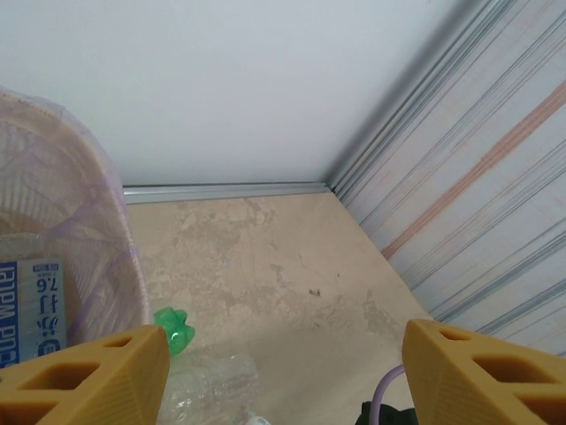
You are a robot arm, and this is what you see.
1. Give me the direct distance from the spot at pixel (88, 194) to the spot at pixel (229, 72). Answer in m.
roughly 0.472 meters
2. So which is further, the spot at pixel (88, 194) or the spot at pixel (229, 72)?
the spot at pixel (229, 72)
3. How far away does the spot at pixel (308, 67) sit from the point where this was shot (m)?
roughly 0.730 meters
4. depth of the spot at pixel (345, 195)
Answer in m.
roughly 1.095 meters
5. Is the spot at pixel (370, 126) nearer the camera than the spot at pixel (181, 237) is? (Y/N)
N
